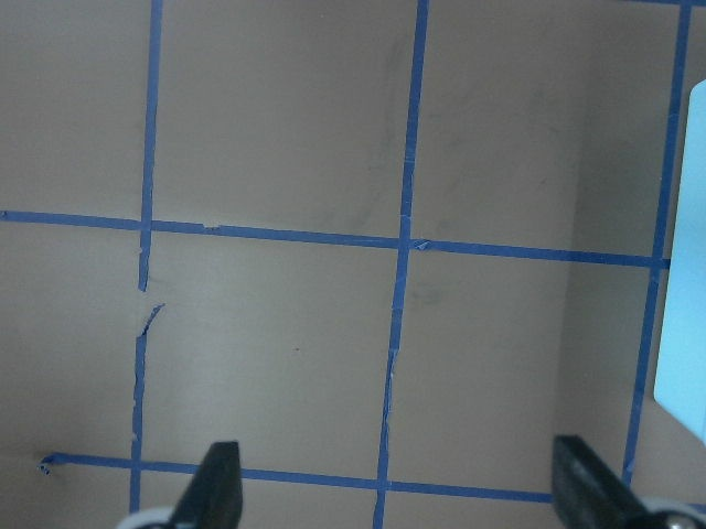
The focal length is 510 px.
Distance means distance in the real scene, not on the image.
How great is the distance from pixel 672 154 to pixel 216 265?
442 mm

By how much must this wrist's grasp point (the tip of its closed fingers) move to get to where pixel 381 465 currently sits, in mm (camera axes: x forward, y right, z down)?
(348, 11, 144)

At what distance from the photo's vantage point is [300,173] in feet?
1.58

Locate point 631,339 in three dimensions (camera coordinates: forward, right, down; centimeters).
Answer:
(49.2, 26.3, 7.6)

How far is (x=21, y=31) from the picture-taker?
474mm

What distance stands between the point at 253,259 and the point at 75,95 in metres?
0.23

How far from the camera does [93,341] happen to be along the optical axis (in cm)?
50.1

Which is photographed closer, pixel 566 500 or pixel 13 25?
pixel 566 500

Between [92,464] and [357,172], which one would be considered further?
[92,464]

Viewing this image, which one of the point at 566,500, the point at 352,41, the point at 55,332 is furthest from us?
the point at 55,332

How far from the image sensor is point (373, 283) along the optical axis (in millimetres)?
490

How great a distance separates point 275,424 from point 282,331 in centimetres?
9.5

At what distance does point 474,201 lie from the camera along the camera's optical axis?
1.579 feet

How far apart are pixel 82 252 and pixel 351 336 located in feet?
0.90

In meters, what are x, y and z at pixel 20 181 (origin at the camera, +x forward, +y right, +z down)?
(0.487, -0.326, -0.077)

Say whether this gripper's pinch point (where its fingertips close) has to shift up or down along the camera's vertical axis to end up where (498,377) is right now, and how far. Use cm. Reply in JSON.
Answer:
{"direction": "down", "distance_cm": 5.4}

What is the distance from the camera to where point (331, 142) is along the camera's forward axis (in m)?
0.48

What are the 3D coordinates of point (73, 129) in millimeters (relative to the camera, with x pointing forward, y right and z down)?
(482, -271, -125)

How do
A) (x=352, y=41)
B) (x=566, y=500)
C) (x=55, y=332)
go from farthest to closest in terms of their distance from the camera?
1. (x=55, y=332)
2. (x=352, y=41)
3. (x=566, y=500)

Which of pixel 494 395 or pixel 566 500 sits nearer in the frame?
pixel 566 500

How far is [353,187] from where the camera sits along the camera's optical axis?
48.2 cm

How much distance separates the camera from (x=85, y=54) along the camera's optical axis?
47.5 cm

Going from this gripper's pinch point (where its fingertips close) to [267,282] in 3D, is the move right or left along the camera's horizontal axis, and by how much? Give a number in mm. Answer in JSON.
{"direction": "left", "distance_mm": 100}

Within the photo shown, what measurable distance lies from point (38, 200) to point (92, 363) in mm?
167

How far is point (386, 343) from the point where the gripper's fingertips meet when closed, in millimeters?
337

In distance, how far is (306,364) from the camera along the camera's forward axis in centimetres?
49.9

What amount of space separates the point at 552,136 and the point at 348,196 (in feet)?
0.65
